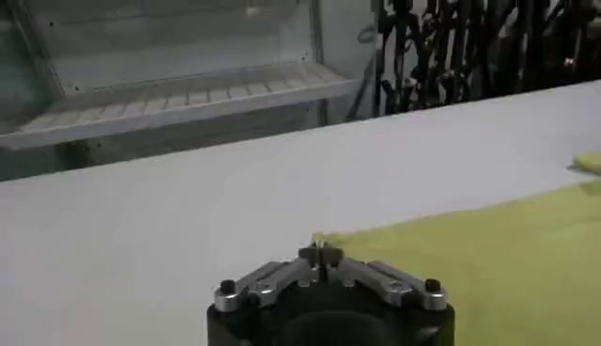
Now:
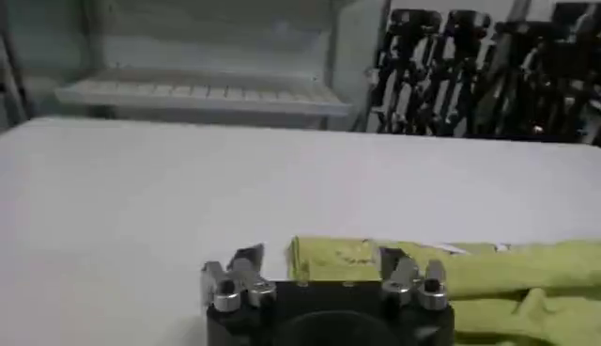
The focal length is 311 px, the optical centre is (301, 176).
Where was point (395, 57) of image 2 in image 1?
[392, 14]
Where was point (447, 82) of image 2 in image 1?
[454, 30]
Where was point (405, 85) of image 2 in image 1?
[411, 42]
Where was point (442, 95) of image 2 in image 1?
[451, 46]
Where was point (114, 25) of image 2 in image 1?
[60, 45]
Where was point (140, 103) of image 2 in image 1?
[109, 131]
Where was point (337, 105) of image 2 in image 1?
[335, 84]
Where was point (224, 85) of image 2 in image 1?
[205, 87]
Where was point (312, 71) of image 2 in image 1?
[299, 50]
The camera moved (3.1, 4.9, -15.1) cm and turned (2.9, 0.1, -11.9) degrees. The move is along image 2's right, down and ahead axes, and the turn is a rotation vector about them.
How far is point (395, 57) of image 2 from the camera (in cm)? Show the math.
Match in image 1: (392, 14)
Lens distortion: small
With the camera's turn undone = (392, 14) rotated by (-2.9, -0.1, 11.9) degrees = (418, 55)
Disparity in x = 418 - 395 = 23 px
Pixels from centre = 418 - 301 = 117 px
Depth = (focal length * move right - pixels from centre * move ahead) / disparity = (311 * 3.1 - 117 * (-15.1)) / 23 = (964.1 - (-1766.7)) / 23 = 2730.8 / 23 = 118.7 cm
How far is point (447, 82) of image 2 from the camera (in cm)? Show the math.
Match in image 1: (454, 30)
Lens distortion: small
With the camera's turn undone = (454, 30) rotated by (-2.9, -0.1, 11.9) degrees = (475, 82)
Disparity in x = 475 - 447 = 28 px
Pixels from centre = 475 - 301 = 174 px
Depth = (focal length * move right - pixels from centre * move ahead) / disparity = (311 * 3.1 - 174 * (-15.1)) / 28 = (964.1 - (-2627.4)) / 28 = 3591.5 / 28 = 128.3 cm
